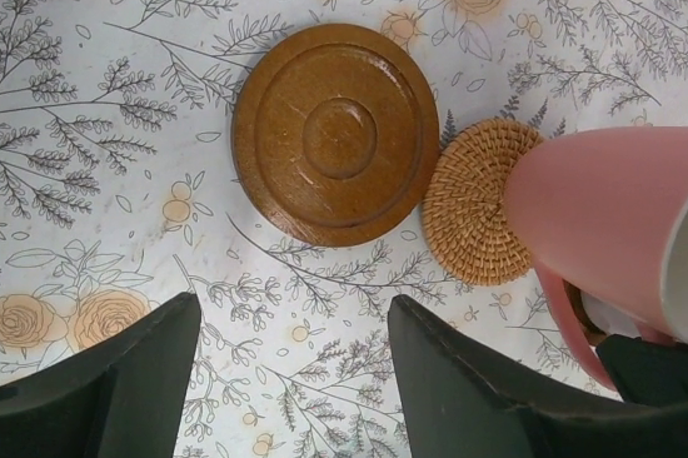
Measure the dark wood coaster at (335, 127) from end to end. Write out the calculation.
Physical size ≈ 10.7 cm
Edge pixels: (335, 24), (335, 245)
Size in pixels = 245 − 24 = 221 px
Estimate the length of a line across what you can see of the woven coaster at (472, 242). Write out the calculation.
Physical size ≈ 9.3 cm
Edge pixels: (473, 283), (486, 121)
Size in pixels = √((486 − 473)² + (283 − 121)²) = 163 px
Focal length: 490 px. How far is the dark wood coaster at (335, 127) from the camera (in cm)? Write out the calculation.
Distance from the camera = focal length × physical size ÷ size in pixels = 490 × 10.7 ÷ 221 = 23.7 cm
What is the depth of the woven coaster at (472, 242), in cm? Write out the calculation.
Distance from the camera = focal length × physical size ÷ size in pixels = 490 × 9.3 ÷ 163 = 28.0 cm
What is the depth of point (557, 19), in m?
0.279
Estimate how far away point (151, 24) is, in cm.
21.7
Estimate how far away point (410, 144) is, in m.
0.255
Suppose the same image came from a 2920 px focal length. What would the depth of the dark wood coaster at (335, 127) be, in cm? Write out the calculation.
Distance from the camera = focal length × physical size ÷ size in pixels = 2920 × 10.7 ÷ 221 = 141.4 cm
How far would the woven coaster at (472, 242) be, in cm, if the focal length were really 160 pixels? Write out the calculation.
Distance from the camera = focal length × physical size ÷ size in pixels = 160 × 9.3 ÷ 163 = 9.1 cm
